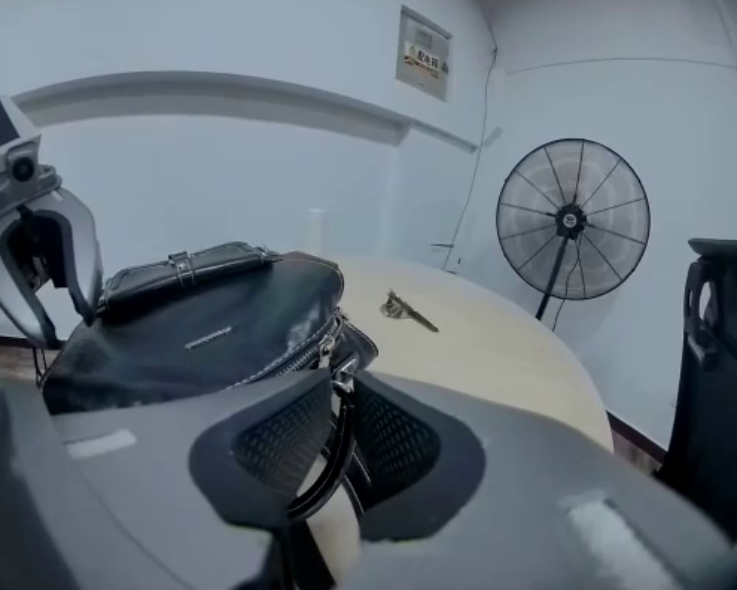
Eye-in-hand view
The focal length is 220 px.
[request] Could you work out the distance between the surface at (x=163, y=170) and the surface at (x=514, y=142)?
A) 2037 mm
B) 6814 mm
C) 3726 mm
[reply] A
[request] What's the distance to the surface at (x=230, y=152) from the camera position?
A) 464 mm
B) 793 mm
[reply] B
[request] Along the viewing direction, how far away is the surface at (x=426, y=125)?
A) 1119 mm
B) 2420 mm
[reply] A
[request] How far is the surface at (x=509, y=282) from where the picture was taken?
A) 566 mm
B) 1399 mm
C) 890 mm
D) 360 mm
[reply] B
